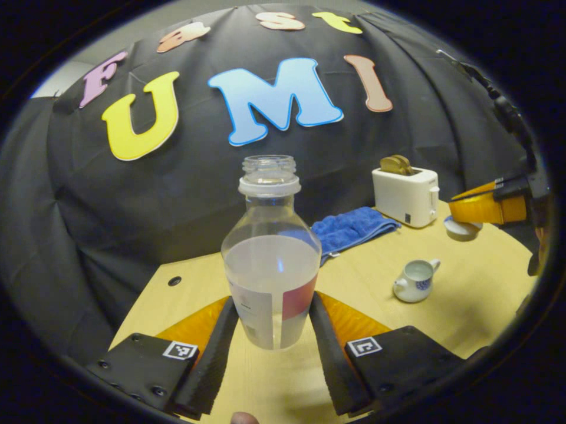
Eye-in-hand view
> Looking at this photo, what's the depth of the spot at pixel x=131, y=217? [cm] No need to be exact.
about 52 cm
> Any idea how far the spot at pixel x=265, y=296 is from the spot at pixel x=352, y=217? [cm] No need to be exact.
about 53 cm
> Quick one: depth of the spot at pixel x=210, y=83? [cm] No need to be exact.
about 44 cm
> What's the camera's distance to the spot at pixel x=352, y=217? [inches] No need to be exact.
about 23 in
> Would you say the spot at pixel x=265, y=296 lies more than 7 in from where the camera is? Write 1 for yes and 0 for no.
0
